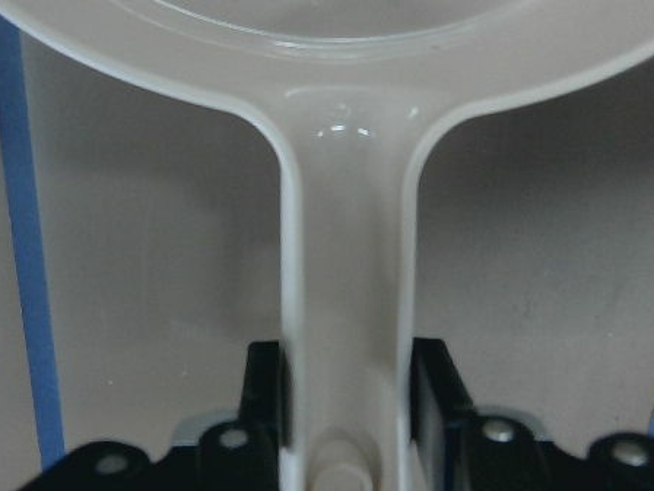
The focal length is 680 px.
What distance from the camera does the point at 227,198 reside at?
0.231m

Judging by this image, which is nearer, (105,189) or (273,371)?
(273,371)

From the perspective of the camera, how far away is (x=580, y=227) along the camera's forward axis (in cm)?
24.4

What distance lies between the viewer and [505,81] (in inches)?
6.27

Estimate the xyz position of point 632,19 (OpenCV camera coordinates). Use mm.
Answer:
(74, -55, 166)

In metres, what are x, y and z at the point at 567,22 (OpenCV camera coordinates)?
(0.065, -0.061, 0.185)

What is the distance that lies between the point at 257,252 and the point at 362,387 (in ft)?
0.268

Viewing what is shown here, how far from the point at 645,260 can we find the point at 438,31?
0.379 ft

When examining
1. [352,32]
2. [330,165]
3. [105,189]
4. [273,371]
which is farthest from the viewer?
[105,189]

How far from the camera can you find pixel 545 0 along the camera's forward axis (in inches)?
8.02

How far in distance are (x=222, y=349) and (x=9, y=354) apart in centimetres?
7.8

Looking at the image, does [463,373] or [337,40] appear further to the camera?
[463,373]

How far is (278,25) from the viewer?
0.666 ft

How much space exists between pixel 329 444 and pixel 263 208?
3.55 inches

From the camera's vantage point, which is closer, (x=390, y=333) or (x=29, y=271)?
(x=390, y=333)

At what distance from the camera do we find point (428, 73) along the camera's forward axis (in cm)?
17.7

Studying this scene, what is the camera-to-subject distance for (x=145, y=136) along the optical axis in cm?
22.0

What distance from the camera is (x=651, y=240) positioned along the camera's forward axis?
248 millimetres

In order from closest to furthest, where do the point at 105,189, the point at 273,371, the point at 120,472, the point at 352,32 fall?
the point at 120,472 → the point at 273,371 → the point at 352,32 → the point at 105,189

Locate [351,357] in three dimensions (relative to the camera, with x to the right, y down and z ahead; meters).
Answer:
(0.006, 0.028, 0.172)

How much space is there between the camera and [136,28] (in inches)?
6.88

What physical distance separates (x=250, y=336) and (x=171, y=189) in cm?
6.3

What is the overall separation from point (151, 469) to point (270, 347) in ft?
0.142
